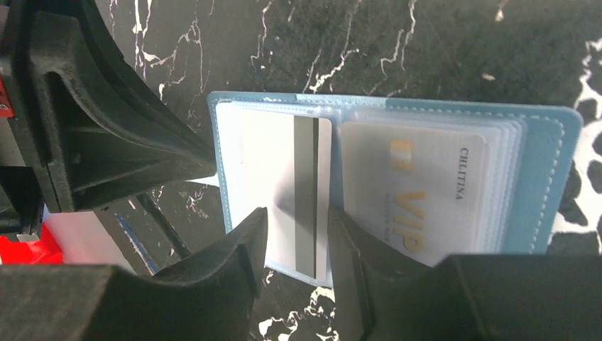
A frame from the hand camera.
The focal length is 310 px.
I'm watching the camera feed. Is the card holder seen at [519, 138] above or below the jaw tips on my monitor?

Above.

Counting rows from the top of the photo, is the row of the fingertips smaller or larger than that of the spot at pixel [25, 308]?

Smaller.

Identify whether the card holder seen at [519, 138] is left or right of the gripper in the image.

Right.

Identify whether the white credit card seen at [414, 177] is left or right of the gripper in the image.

Right.

